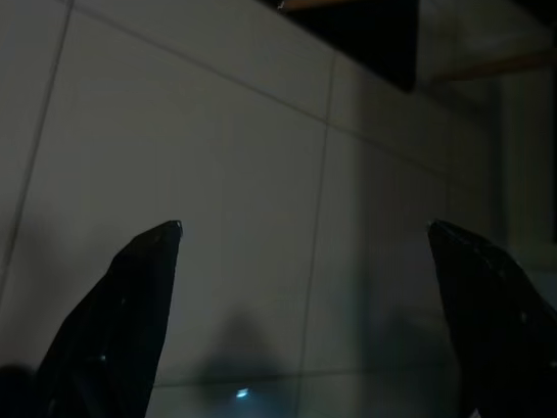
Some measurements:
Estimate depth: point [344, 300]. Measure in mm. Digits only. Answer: 975
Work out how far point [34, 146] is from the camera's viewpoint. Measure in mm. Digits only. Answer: 596
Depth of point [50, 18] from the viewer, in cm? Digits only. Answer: 61.4
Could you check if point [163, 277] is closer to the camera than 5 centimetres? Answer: No
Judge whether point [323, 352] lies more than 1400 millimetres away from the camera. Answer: No
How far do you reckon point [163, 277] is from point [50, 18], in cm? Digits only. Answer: 67.4
